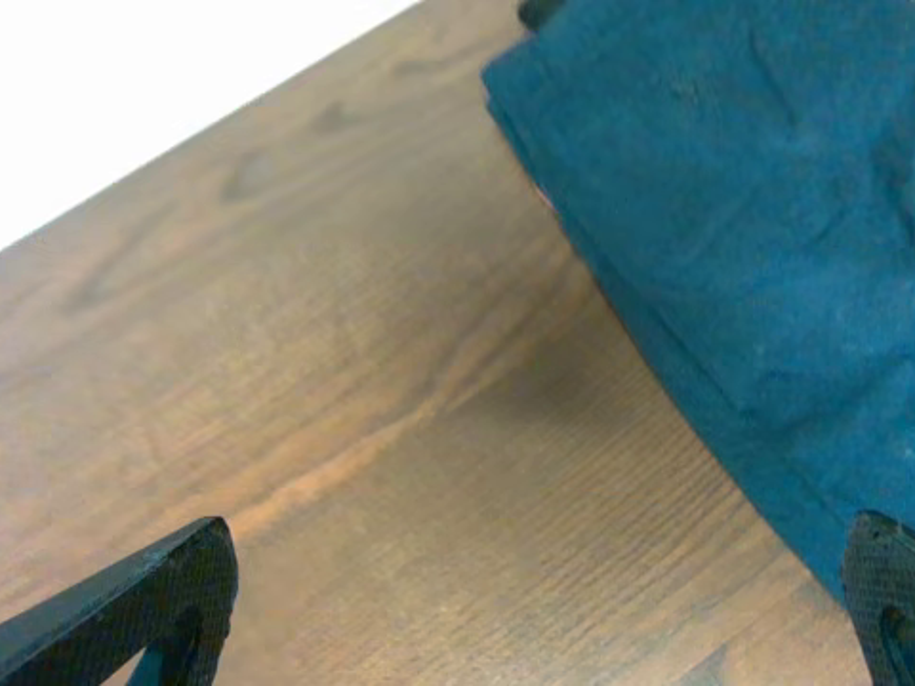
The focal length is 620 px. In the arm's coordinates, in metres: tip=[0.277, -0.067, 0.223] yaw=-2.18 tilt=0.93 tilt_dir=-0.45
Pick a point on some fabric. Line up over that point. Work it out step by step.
Fabric: at (841, 181)
Spot straight below the gripper: (630, 634)
Offset right in the picture ≈ 0.137 m
Offset up in the picture ≈ 0.237 m
Picture right, in the arm's axes = (cos(yaw), sin(yaw)) = (cos(-2.18), sin(-2.18)) = (-0.572, -0.820)
Picture up, in the arm's axes = (-sin(yaw), cos(yaw)) = (0.820, -0.572)
Move = offset right * picture right + offset up * picture up = 0.137 * (-0.572, -0.820) + 0.237 * (0.820, -0.572) = (0.116, -0.248) m
Goal = tip + move = (0.277, -0.067) + (0.116, -0.248) = (0.393, -0.315) m
Distance to move = sqrt(0.116^2 + (-0.248)^2) = 0.274 m
Lined up before the move (within 0.02 m)? 0.274 >= 0.02, so no
